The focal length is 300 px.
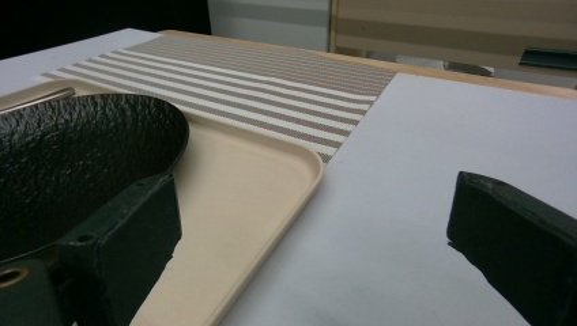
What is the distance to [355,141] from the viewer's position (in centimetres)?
26.3

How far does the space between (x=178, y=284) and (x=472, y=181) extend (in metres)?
0.145

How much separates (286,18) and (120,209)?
1600 mm

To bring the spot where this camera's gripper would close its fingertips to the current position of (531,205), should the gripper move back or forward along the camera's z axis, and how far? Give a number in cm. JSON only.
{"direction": "back", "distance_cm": 4.1}

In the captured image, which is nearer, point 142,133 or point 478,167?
point 478,167

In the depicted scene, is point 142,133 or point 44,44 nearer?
point 142,133

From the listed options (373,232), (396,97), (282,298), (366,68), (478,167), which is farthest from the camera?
(366,68)

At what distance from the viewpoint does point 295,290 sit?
0.154 m

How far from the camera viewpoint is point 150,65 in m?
0.441

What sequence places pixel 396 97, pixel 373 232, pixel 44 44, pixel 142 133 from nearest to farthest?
pixel 373 232 < pixel 142 133 < pixel 396 97 < pixel 44 44

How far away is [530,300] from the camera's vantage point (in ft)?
0.227

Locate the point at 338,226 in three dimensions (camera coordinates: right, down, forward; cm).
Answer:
(3.2, 4.0, 18.8)

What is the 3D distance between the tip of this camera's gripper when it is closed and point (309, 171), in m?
0.114

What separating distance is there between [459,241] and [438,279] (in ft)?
0.261

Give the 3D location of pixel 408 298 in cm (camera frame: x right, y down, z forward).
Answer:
(6.1, 6.9, 14.9)

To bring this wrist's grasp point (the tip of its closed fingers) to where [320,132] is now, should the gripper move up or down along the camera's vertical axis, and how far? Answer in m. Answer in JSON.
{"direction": "up", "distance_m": 0.035}

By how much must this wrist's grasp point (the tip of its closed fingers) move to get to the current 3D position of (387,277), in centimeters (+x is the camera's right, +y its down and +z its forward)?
(4.4, 5.5, 4.6)

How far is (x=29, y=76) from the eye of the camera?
41.8 centimetres

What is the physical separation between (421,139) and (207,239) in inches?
7.88

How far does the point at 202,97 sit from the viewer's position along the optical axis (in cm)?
34.6

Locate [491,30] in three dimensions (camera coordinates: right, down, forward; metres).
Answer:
(0.795, -0.516, 1.142)

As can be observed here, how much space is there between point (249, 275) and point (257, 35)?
1655 mm

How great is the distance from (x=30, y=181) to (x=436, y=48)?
1442mm

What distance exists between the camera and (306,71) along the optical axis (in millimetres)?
404

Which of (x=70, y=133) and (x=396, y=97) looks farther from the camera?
(x=396, y=97)

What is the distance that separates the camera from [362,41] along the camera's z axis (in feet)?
4.625

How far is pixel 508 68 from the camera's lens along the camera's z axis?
1.190m
